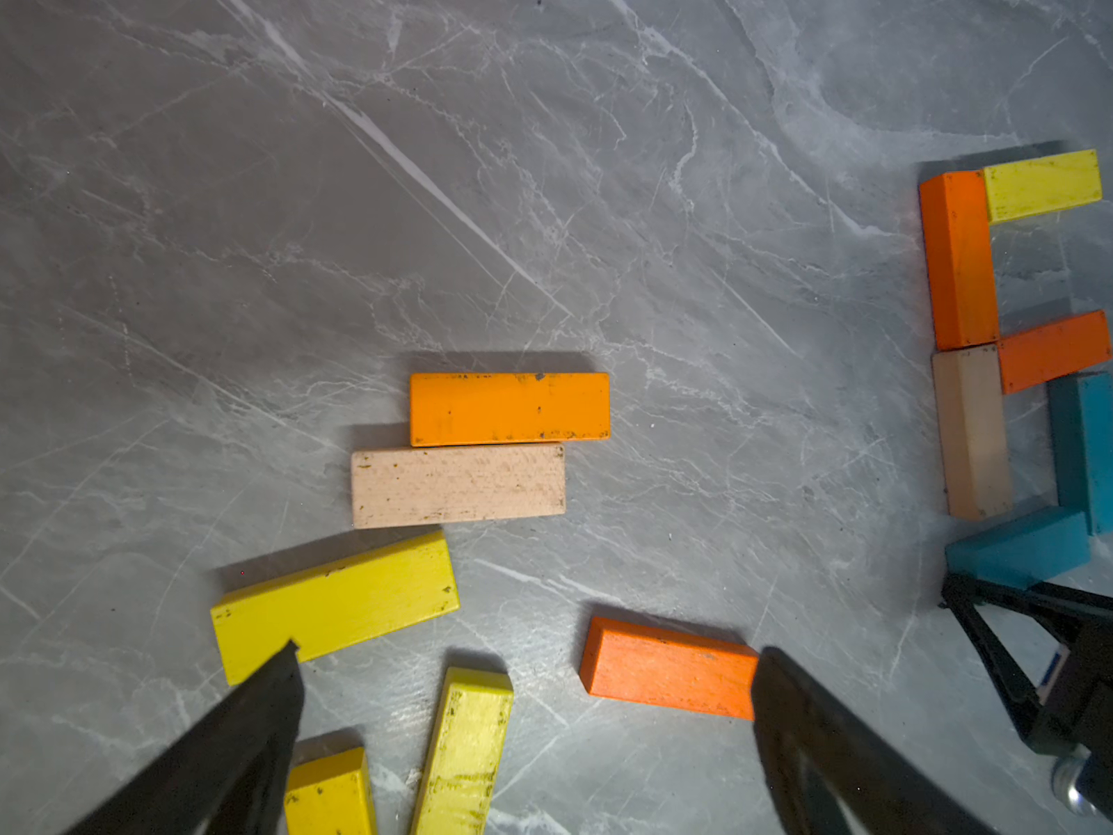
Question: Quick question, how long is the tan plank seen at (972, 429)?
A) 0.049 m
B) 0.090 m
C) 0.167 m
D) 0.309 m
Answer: B

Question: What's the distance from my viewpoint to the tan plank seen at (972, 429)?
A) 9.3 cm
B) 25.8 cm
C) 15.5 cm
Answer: B

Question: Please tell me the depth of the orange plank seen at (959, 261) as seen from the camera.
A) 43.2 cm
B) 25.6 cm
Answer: B

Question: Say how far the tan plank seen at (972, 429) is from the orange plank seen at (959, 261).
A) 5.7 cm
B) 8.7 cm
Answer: B

